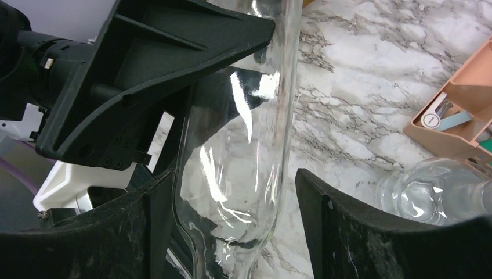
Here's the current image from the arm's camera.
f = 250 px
* **tool tip to the organiser at x=455, y=142 along axis:** 11.8 centimeters.
* **the organiser at x=455, y=142 horizontal side vs hand:** Right.
